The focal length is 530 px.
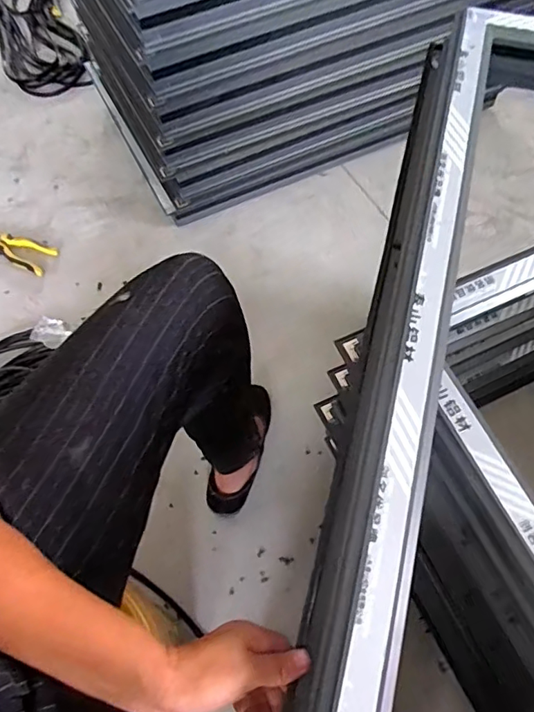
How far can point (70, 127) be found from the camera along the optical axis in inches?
52.93

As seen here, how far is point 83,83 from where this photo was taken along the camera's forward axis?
4.643 feet

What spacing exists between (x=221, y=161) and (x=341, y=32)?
32.0 cm

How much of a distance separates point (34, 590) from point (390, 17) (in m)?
1.135

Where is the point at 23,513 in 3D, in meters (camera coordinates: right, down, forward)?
(-0.207, 0.135, 0.454)

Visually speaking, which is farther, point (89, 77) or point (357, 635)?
point (89, 77)

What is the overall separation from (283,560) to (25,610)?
23.32 inches

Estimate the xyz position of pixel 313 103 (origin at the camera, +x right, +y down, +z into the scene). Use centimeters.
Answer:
(9.8, -51.0, 112.6)

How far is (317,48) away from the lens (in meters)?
1.030

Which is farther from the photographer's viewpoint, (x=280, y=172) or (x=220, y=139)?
(x=280, y=172)

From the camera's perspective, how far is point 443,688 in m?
0.772

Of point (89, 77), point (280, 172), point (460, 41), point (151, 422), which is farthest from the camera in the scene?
point (89, 77)

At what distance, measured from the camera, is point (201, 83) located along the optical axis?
966 millimetres

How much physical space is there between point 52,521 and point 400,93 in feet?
3.758

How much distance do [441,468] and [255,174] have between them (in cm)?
86.3

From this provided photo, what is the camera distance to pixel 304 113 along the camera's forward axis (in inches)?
44.57

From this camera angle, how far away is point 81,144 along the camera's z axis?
52.30 inches

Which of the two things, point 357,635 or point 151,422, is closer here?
point 357,635

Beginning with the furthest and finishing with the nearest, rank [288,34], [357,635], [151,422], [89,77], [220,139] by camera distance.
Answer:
[89,77] → [220,139] → [288,34] → [151,422] → [357,635]

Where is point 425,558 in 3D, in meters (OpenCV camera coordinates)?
(0.194, 0.248, 0.620)

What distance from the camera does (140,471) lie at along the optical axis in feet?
1.657

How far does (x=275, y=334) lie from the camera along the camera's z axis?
1.084 m

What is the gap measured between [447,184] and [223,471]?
518 mm
